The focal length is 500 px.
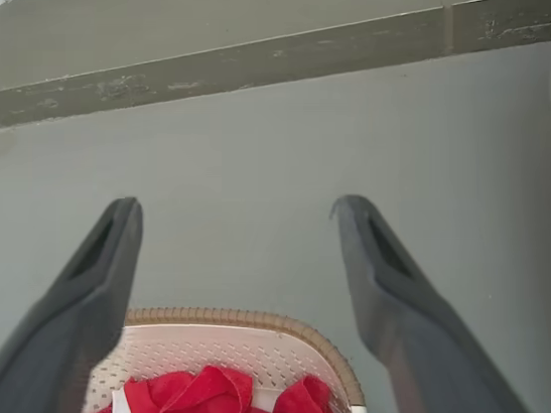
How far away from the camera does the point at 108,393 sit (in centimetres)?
41.5

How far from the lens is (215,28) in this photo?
0.600 meters

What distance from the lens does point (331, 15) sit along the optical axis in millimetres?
552

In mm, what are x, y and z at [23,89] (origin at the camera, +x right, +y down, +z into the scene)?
(-362, -168, 665)

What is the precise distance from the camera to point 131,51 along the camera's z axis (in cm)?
62.6

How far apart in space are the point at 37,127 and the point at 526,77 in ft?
2.127

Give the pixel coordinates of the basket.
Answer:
[222, 336]

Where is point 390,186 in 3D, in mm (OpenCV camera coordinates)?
(113, -20, 505)

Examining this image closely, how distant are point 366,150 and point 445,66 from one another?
0.136 m

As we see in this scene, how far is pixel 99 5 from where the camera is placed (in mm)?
718

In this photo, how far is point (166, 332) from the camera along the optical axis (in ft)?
1.204

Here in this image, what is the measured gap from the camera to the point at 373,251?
93mm

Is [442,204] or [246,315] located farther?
[442,204]

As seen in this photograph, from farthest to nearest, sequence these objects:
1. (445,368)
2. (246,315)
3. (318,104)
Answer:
(318,104) → (246,315) → (445,368)

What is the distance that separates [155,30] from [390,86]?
31.5cm

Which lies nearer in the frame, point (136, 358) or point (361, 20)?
point (136, 358)

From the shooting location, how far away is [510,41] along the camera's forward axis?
54.3 centimetres

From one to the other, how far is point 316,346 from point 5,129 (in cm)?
65.7
